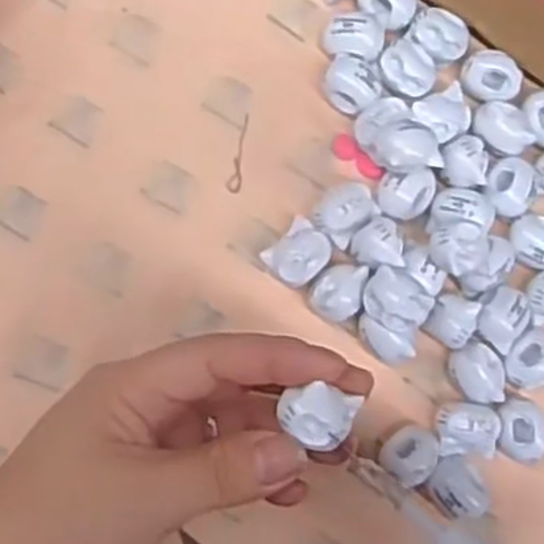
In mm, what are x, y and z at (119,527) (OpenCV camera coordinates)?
(-45, 76, 270)

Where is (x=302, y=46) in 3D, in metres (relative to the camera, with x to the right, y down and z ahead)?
(0.013, -0.096, 0.386)

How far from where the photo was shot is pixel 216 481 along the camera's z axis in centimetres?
28.1

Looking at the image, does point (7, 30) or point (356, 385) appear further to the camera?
point (7, 30)

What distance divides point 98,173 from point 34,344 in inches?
2.86

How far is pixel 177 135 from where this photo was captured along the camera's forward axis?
37.1 centimetres

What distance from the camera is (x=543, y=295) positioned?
1.240 ft

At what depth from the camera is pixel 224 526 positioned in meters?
0.36

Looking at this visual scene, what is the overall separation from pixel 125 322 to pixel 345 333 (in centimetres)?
8.9

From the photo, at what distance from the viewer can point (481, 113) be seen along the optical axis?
38.5 centimetres

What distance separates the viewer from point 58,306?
0.35 metres

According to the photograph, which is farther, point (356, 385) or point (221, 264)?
point (221, 264)

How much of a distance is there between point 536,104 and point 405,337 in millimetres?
116

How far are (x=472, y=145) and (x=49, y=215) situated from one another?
6.79 inches

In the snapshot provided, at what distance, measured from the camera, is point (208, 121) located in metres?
0.37

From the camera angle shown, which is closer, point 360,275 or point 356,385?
point 356,385

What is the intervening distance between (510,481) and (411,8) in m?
0.20

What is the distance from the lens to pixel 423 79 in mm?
379

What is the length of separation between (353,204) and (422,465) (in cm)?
10.5

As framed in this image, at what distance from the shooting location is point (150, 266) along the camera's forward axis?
363 millimetres

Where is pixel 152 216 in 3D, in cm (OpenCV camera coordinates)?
(-4.9, -2.2, 36.6)
